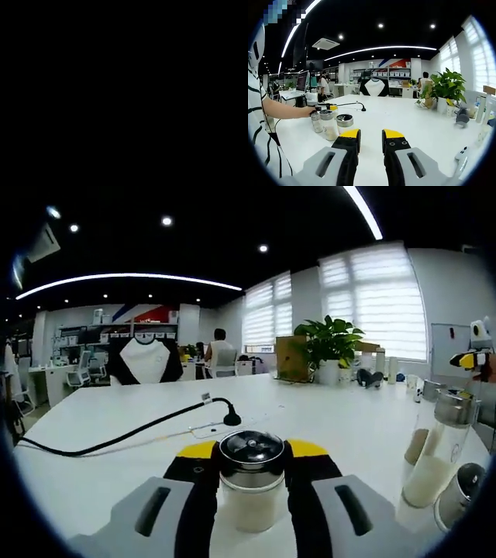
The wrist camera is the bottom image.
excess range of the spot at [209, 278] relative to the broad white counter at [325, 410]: 316.4 centimetres
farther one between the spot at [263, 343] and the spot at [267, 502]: the spot at [263, 343]
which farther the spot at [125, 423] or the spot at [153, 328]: the spot at [153, 328]
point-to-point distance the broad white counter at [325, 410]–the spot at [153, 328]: 483.6 centimetres
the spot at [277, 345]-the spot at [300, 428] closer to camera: the spot at [300, 428]
